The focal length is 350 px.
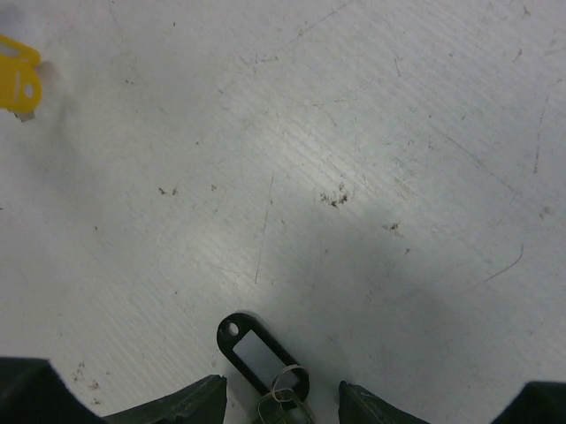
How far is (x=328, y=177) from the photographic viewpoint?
14.6cm

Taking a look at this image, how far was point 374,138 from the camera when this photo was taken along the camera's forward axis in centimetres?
14.2

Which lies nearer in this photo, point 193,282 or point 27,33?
point 193,282

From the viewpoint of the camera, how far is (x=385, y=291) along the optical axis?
0.460 feet

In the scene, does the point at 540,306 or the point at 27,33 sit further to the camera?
the point at 27,33

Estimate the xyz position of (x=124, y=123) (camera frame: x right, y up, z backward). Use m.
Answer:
(-0.075, 0.042, -0.166)

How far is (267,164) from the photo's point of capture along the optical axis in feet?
0.496

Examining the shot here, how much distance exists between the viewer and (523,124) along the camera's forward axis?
131mm

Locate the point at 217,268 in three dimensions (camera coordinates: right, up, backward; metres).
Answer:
(-0.028, -0.026, -0.155)

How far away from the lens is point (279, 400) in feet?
0.473

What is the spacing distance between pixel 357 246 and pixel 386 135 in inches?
1.83

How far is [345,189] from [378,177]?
1.4 centimetres

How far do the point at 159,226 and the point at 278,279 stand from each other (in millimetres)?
60

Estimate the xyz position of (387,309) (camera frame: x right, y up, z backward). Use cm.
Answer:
(4.3, -4.0, -14.0)

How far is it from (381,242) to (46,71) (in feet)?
0.606

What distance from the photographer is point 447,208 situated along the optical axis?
136mm

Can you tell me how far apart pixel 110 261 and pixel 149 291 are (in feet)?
0.083

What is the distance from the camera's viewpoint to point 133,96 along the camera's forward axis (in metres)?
0.165

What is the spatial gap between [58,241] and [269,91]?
127mm

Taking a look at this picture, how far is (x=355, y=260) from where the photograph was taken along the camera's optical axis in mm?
143
